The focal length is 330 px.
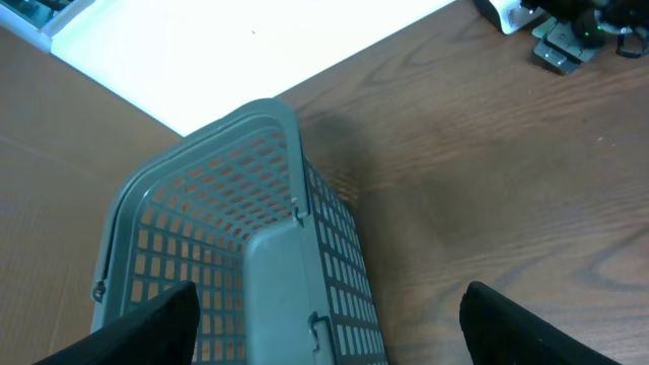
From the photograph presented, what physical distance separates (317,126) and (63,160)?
0.479 m

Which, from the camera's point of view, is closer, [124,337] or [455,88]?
[124,337]

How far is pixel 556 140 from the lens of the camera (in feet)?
1.594

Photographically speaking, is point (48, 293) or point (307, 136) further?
point (307, 136)

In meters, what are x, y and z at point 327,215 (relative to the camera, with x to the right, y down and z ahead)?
(0.000, 0.038, 0.388)

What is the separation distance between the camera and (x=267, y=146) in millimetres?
432

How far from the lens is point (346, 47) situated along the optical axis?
731mm

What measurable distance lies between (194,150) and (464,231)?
0.403m

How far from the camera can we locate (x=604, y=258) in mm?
410

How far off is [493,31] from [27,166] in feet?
2.763

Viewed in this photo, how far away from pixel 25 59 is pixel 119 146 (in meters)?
0.212

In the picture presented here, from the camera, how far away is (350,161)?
636 mm

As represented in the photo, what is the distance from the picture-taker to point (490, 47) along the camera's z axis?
1.943 feet

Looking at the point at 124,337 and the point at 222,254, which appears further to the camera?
the point at 222,254

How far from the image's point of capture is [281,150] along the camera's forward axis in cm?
43.8

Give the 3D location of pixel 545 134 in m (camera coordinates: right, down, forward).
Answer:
(0.331, -0.074, 0.495)

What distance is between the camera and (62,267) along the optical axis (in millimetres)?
521

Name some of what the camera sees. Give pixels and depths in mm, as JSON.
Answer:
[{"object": "grey slotted plastic basket", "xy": [204, 202], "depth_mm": 519}]
